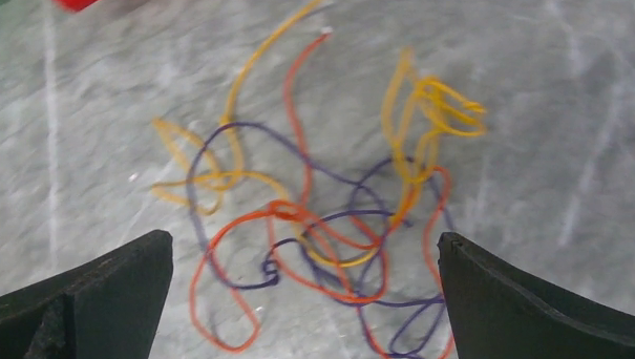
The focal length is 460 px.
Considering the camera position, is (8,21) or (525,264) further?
(8,21)

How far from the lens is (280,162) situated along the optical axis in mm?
238

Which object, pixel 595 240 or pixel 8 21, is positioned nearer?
pixel 595 240

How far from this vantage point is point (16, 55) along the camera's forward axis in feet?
0.835

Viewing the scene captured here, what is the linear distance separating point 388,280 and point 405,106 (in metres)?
0.089

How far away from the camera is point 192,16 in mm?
239

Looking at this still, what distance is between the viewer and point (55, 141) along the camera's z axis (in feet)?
0.836

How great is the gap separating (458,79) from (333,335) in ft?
0.480

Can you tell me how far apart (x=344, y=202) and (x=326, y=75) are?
0.214 ft

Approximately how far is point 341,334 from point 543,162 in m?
0.134

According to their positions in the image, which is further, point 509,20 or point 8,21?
point 8,21

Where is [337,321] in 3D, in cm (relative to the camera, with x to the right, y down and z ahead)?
(1.1, 7.5, 24.0)

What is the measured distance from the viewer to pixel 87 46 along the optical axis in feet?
0.815

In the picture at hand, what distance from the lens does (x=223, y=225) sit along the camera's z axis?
245mm

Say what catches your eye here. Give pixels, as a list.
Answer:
- cables [318, 228]

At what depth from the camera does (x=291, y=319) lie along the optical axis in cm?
24.3

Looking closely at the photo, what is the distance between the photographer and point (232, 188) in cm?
24.3

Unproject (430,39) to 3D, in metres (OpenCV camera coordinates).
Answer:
(0.056, -0.069, 0.224)
